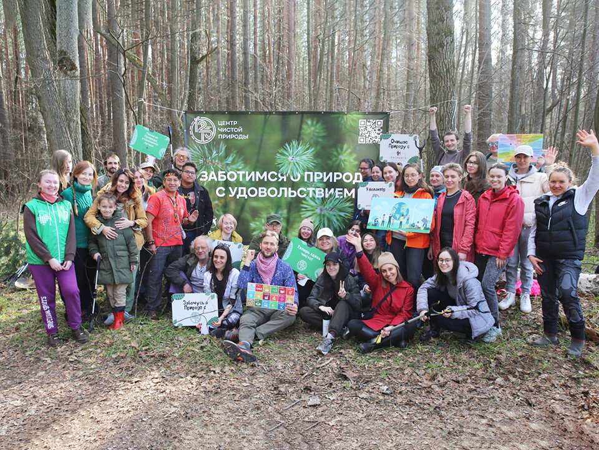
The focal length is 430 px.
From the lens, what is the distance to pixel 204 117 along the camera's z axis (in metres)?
7.14

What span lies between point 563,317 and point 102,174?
20.8 ft

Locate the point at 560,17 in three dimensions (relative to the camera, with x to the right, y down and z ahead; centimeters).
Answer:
(711, -563, 1182)

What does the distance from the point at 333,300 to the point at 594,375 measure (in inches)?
105

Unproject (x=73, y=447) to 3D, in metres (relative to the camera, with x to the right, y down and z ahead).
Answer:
(-1.63, 1.61, 3.14)

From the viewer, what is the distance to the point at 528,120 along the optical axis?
1759cm

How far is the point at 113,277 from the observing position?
5035 mm

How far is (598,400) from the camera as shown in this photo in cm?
369

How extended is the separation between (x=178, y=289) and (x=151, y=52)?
14234 millimetres

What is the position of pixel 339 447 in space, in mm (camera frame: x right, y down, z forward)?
(288, 1620, 3160)

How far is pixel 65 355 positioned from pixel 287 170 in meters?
4.15

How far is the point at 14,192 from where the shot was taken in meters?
14.3

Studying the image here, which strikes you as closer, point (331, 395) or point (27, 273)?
point (331, 395)

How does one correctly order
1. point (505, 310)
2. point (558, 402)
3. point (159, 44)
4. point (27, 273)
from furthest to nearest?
point (159, 44) > point (27, 273) > point (505, 310) > point (558, 402)

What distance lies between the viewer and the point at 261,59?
66.4 feet

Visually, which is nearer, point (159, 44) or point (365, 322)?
point (365, 322)

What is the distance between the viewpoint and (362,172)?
6.36 m

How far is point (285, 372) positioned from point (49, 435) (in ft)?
6.70

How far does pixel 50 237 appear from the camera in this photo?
452 cm

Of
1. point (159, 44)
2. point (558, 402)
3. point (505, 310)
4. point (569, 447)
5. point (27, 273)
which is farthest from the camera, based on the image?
point (159, 44)

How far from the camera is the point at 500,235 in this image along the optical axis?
4641 mm

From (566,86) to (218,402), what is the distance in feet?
44.1

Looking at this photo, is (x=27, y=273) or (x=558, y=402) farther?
(x=27, y=273)
